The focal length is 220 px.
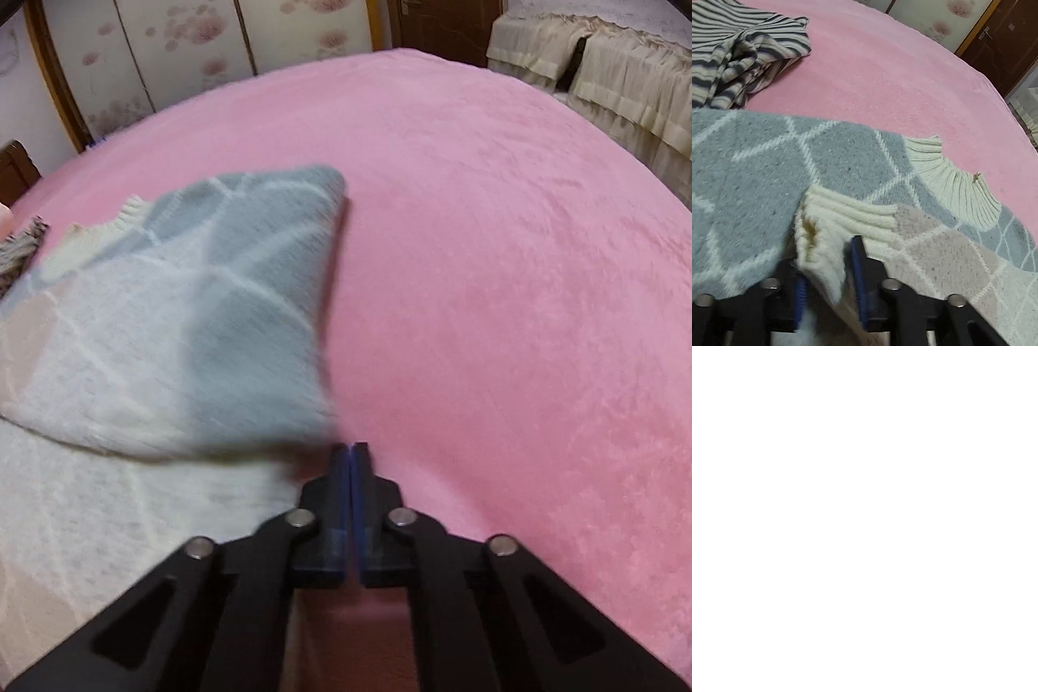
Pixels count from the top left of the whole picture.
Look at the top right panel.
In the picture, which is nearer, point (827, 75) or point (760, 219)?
point (760, 219)

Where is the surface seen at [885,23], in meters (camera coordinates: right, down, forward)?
(0.114, -0.622, 0.763)

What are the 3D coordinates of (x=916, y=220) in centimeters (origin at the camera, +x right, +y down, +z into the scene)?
(4.0, 3.5, 16.0)

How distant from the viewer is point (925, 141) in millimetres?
223

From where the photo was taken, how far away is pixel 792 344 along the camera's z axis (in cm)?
8.0

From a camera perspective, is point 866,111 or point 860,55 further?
point 860,55

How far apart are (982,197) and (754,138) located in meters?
0.253

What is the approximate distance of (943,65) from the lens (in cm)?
66.6

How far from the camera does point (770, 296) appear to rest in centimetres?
6.6

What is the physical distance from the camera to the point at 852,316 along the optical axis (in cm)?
9.5

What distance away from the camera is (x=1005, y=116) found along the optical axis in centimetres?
73.2

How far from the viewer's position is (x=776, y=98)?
19.5cm

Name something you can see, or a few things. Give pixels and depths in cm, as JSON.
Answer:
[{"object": "pink bed", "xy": [899, 71], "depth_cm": 38.3}]

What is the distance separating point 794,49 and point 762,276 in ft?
0.732

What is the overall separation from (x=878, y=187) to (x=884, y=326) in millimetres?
106

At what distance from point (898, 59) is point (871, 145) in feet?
1.174

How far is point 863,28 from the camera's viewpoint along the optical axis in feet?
1.730

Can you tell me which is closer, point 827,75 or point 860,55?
point 827,75
